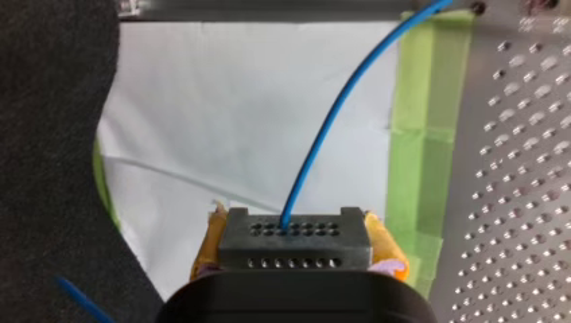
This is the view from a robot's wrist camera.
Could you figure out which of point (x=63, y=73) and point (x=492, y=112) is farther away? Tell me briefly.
point (x=63, y=73)
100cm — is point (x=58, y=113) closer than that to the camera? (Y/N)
Y.
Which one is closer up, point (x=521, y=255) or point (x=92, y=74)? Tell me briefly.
Point (x=521, y=255) is closer to the camera.
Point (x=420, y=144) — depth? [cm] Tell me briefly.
34.1cm.
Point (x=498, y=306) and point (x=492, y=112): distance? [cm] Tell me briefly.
Just about 18.0cm.
